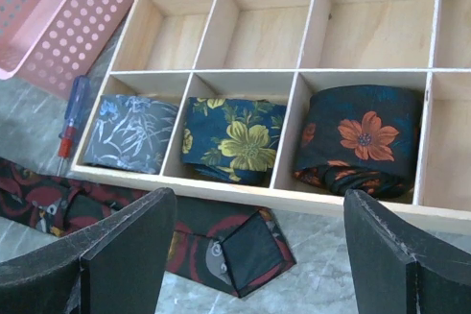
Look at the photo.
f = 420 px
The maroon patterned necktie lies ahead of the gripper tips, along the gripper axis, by 84 mm.
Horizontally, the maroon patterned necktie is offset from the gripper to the left.
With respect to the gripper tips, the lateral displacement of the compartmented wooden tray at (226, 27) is 48 mm to the left.
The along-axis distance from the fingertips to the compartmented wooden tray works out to 309 mm.
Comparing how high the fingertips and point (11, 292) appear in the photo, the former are higher.
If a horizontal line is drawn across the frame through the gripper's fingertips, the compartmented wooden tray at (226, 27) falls above it.
